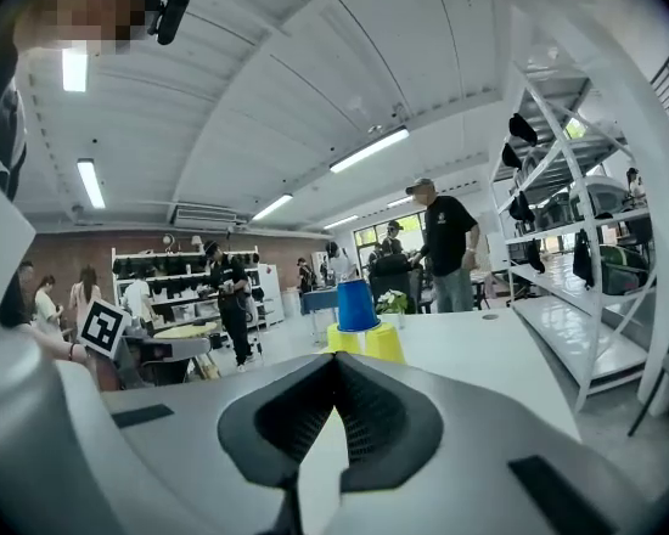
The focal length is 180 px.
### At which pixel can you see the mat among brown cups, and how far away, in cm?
I can't find the mat among brown cups in this picture.

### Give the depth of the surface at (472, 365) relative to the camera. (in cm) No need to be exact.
Estimated at 32cm.

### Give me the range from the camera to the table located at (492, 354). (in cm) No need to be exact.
The table located at (492, 354) sits about 33cm away.

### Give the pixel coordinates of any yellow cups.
(370, 344)

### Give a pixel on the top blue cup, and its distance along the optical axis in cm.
(355, 305), 28cm

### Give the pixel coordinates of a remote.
I don't see a remote.

